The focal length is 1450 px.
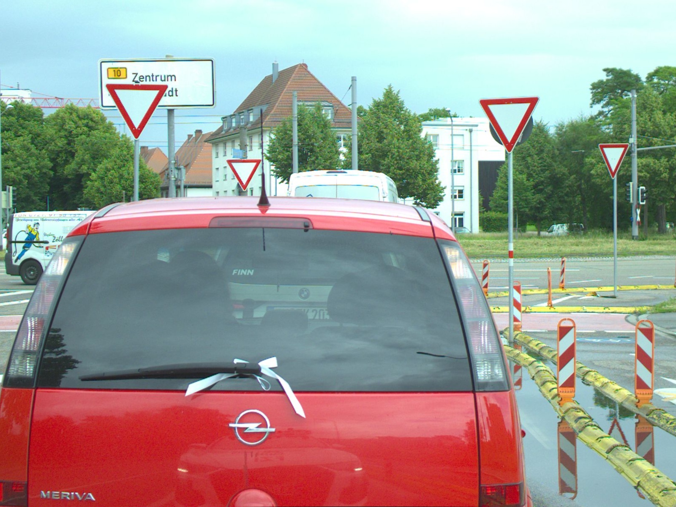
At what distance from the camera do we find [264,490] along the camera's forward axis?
12.8ft

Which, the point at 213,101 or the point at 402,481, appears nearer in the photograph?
the point at 402,481

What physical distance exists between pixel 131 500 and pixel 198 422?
276mm

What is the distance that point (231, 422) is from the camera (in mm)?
3911

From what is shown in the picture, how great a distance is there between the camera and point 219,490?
3911mm

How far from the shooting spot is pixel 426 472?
3.96m

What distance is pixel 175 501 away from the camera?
390cm

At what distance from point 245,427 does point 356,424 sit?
0.30m

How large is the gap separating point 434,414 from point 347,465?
11.1 inches

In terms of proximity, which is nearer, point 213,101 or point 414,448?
point 414,448

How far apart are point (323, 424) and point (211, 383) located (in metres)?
0.32

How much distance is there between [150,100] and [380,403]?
15.5 meters

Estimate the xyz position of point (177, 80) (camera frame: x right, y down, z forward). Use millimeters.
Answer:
(-2568, -2747, 23137)

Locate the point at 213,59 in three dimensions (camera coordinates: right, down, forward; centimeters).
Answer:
(-200, -311, 2338)

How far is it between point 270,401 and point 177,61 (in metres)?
19.6

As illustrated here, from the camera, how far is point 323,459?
155 inches

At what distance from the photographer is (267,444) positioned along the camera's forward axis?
392 centimetres

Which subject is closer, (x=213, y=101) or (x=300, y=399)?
(x=300, y=399)

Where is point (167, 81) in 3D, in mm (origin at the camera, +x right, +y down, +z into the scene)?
(-2731, -2729, 23173)

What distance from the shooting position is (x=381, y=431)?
3.93 meters

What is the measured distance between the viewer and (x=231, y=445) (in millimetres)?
3911
